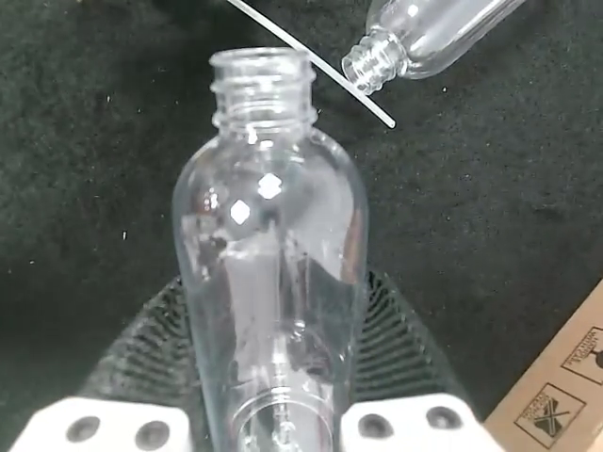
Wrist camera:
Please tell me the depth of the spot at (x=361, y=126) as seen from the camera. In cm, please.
19.5
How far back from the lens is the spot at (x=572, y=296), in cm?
20.1
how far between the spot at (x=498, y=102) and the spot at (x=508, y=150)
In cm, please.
2.3
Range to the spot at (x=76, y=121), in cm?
18.6
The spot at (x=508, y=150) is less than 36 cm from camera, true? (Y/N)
Y
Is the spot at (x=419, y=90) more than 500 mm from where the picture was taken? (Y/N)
N
